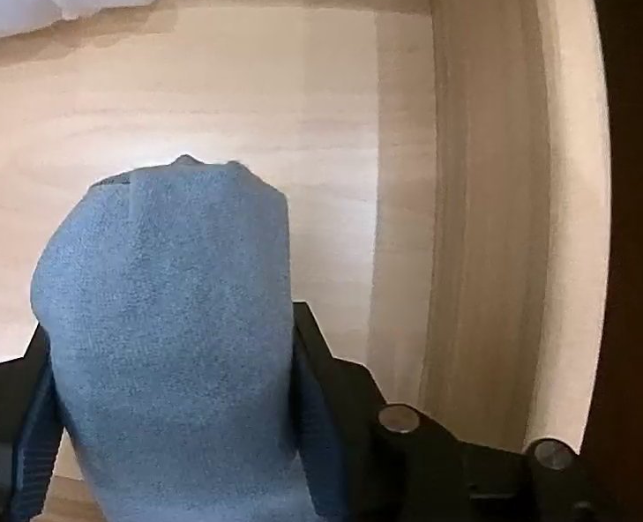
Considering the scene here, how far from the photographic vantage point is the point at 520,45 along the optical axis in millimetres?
107

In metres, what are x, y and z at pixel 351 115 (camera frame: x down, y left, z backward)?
(-0.045, -0.010, -0.168)

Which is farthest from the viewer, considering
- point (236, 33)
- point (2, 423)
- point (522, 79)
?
point (236, 33)

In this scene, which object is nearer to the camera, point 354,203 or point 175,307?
point 175,307

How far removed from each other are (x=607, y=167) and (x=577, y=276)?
0.022 m

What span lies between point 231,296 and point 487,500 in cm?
5.5

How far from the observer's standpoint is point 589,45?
0.309ft

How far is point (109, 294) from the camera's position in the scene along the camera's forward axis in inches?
3.31

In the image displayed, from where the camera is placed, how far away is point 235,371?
0.092 meters

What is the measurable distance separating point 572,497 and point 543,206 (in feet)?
0.181

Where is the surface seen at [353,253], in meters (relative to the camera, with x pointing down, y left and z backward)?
(-0.002, -0.010, -0.174)

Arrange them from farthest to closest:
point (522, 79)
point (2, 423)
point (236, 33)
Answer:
point (236, 33) → point (522, 79) → point (2, 423)

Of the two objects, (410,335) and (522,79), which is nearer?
(522,79)

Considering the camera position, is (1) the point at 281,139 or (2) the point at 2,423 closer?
(2) the point at 2,423

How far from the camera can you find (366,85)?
0.547 feet

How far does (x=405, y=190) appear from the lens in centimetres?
17.4

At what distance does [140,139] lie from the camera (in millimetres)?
155

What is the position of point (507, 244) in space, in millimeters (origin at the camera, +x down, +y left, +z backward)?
(-2, -43, -121)

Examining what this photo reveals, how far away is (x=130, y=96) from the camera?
15.2 centimetres

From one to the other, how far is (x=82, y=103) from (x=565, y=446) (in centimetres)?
15.6

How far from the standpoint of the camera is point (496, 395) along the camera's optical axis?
121 millimetres

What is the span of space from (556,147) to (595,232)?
1.8cm

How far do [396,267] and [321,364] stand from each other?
0.269 feet
